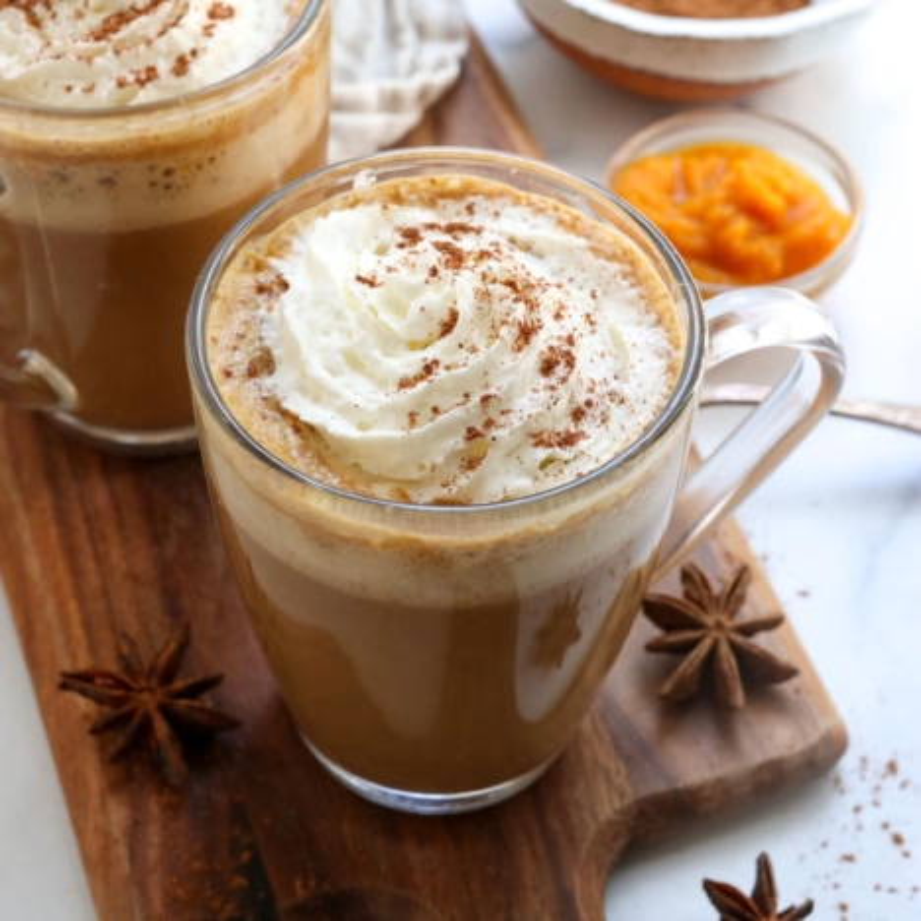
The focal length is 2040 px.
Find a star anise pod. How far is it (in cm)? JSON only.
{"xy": [152, 703], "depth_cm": 39.2}
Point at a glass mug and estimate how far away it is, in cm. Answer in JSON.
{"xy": [489, 581], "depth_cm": 33.1}
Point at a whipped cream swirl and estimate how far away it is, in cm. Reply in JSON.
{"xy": [463, 345], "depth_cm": 34.2}
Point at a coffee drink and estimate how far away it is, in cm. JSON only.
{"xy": [441, 471], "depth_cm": 33.2}
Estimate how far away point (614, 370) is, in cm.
34.6
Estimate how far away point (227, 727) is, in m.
0.395
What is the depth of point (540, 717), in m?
0.374
